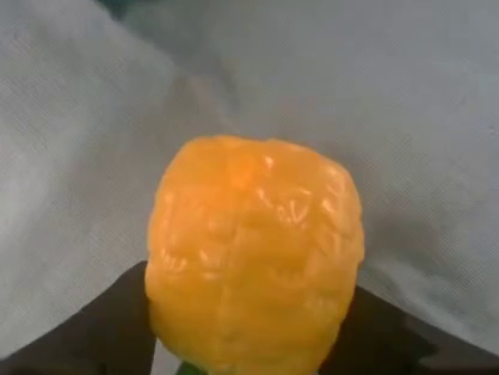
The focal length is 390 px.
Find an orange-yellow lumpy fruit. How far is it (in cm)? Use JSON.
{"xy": [256, 258], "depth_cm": 6.8}
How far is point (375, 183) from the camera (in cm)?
10.2
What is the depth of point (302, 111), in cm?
10.5
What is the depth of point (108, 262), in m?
0.11
